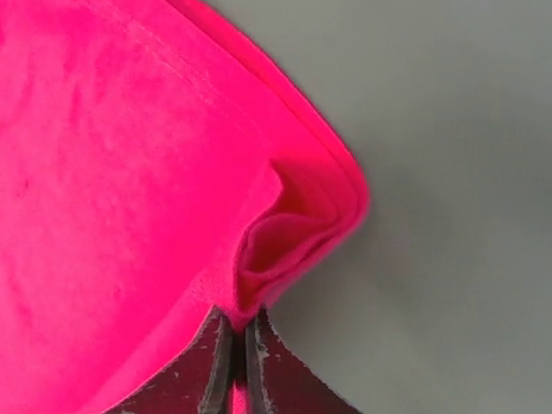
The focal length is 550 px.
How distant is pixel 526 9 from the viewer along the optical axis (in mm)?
177

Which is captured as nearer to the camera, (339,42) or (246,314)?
(246,314)

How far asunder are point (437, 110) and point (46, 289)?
8.12 inches

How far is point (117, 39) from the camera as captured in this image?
0.789 feet

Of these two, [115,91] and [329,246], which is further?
[115,91]

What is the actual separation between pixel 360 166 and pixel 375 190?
0.01 meters

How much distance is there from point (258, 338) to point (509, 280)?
0.359 ft

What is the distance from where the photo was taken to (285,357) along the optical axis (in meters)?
0.10

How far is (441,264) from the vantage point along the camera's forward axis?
194 millimetres

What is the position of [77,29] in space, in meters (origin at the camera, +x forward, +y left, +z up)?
(0.252, 0.092, 0.081)

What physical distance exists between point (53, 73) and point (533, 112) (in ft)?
0.69

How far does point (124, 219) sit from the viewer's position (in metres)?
0.24

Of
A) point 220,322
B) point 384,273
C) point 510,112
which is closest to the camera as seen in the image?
point 220,322

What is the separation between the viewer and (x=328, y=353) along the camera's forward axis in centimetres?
21.7

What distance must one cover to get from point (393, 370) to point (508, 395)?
0.04 metres

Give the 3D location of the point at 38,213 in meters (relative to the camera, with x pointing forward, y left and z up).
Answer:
(0.276, 0.122, -0.004)

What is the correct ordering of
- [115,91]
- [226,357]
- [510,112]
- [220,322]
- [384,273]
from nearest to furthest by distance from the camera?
[226,357], [220,322], [510,112], [384,273], [115,91]

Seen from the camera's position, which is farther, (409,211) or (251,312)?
(409,211)

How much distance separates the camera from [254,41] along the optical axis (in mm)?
226

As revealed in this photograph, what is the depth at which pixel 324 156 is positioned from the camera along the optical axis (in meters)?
0.21

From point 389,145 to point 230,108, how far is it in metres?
0.06

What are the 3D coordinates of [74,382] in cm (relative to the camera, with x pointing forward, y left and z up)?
(26.5, 10.1, -8.8)

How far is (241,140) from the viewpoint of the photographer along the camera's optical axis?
21.4 centimetres
